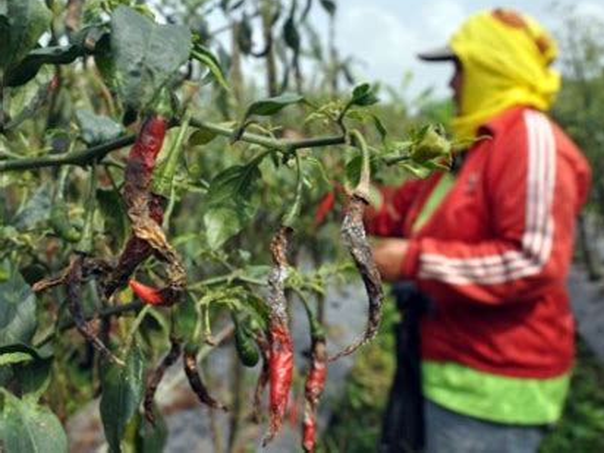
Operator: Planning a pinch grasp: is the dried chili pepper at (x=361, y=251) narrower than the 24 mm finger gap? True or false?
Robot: true
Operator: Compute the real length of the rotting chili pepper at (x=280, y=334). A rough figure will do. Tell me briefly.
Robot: Around 122 mm long.
